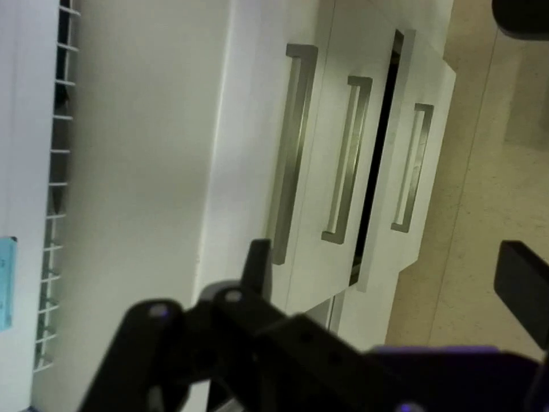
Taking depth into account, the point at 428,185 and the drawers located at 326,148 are 21.2 in apart.
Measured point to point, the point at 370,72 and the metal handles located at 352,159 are 6.1 in apart.
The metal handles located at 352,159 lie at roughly 23.1 in from the camera.
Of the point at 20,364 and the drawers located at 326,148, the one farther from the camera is the drawers located at 326,148.
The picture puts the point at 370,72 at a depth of 25.1 in.
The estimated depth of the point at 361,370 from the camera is 3.1 in.
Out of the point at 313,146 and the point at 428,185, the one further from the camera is the point at 428,185.
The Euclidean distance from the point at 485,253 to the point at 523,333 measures 8.7 in.
